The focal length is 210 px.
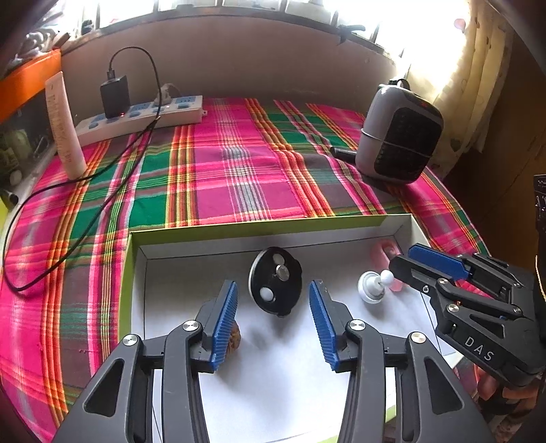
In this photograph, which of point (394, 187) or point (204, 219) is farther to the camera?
point (394, 187)

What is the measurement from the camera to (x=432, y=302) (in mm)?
98

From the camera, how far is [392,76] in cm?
43.7

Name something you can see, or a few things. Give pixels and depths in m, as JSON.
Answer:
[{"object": "shallow white cardboard box", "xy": [137, 273], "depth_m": 0.118}, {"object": "round black disc", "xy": [275, 285], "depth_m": 0.127}]

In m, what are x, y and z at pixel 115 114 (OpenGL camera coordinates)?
(-0.258, 0.192, -0.231)

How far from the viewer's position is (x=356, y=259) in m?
0.17

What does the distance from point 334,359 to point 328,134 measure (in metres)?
0.34

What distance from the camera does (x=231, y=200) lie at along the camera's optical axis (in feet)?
0.63

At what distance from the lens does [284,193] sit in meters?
0.21

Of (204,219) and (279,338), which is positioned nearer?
(279,338)

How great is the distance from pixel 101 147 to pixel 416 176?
47.5 centimetres

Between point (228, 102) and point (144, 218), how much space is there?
30.6cm

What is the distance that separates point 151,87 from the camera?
12.46 inches

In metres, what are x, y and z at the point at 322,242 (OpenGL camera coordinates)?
(0.042, -0.010, -0.173)

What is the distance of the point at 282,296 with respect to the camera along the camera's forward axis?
5.03 inches

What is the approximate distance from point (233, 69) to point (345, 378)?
53.2 centimetres

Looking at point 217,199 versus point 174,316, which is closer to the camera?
point 174,316

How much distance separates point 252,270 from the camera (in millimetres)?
126
